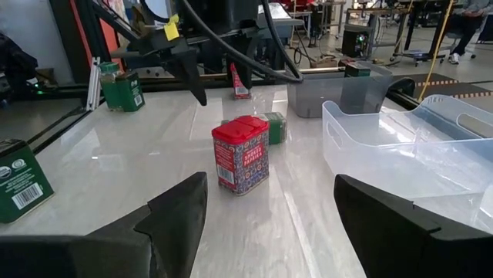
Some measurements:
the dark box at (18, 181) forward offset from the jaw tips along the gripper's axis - 15.4 centimetres
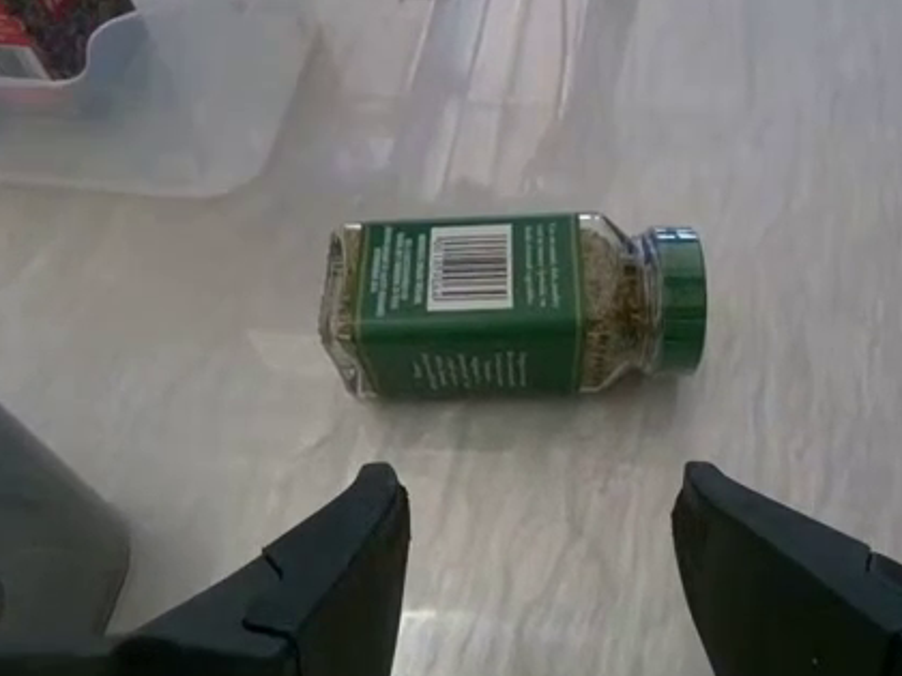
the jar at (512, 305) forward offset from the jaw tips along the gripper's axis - 8.8 centimetres
